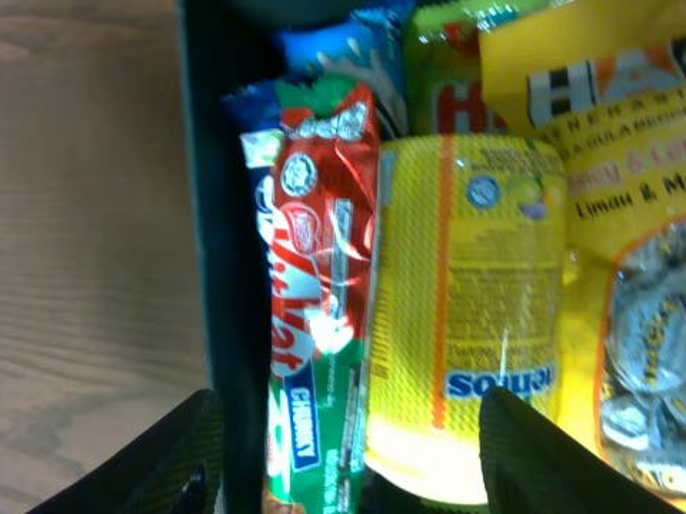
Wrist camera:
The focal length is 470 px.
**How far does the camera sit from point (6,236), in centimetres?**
Depth: 26.4 cm.

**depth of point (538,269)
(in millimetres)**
It's roughly 110 mm from the lens.

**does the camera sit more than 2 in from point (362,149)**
Yes

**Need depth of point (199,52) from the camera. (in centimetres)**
Close to 13.2 cm.

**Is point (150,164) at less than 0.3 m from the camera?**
Yes

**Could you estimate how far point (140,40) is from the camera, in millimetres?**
Close to 226 mm.

